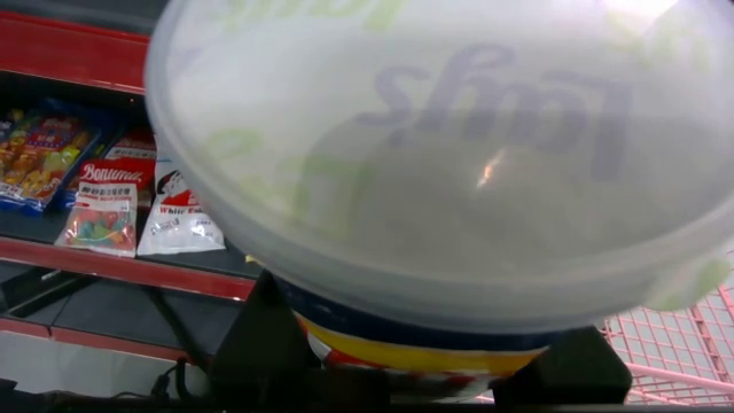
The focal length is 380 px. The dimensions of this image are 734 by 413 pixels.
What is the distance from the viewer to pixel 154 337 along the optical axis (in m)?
0.925

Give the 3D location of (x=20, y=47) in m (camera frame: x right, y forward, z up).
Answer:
(-0.237, 0.260, 0.110)

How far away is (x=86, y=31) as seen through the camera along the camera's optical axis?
0.823ft

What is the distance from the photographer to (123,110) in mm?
736

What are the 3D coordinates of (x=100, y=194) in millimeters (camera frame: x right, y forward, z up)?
(-436, 621, 20)

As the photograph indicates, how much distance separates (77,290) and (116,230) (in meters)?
0.527

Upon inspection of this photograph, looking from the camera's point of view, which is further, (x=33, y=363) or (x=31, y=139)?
(x=33, y=363)

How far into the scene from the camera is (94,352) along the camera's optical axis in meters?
0.957

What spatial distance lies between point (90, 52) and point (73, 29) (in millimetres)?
16

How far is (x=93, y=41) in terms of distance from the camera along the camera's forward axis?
25.3cm

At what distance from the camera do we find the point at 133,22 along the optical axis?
0.826 ft

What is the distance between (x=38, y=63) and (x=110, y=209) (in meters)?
0.412

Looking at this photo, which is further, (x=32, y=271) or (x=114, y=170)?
(x=32, y=271)

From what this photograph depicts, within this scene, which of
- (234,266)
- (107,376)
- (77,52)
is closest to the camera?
(77,52)

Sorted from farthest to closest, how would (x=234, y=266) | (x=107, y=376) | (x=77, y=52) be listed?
(x=107, y=376), (x=234, y=266), (x=77, y=52)

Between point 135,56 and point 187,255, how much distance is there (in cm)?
42.0

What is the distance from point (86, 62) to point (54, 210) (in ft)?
1.671

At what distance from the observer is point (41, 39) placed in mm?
257

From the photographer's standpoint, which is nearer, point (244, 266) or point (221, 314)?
point (244, 266)

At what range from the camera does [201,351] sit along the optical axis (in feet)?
2.987

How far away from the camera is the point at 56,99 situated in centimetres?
73.2

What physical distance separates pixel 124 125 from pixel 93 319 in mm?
531

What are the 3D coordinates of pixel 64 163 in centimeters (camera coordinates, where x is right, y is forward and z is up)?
(-52.4, 65.8, 7.5)
